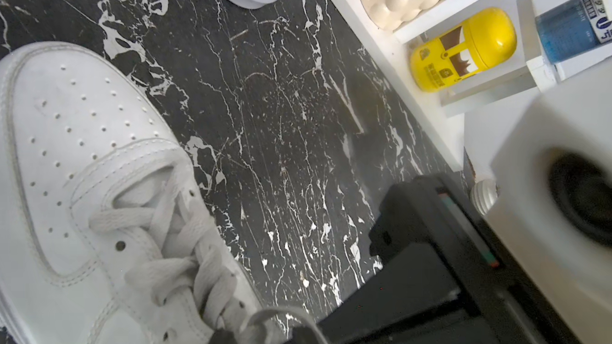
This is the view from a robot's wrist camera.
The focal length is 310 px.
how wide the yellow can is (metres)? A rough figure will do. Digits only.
0.07
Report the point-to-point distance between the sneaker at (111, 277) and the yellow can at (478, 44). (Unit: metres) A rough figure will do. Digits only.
0.49
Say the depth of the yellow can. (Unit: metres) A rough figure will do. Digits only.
0.41
